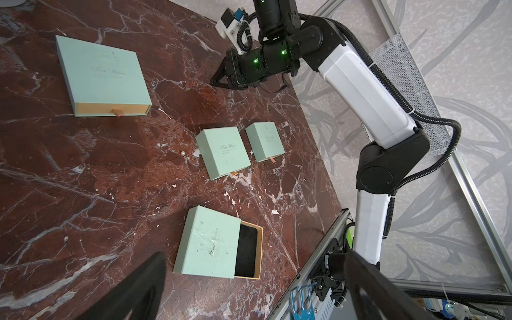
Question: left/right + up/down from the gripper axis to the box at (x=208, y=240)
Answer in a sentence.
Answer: The alignment correction needed for the box at (x=208, y=240) in the gripper's own frame is 2.9 in to the left and 5.9 in down.

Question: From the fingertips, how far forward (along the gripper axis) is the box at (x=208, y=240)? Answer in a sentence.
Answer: The along-axis distance from the fingertips to the box at (x=208, y=240) works out to 5.4 in.

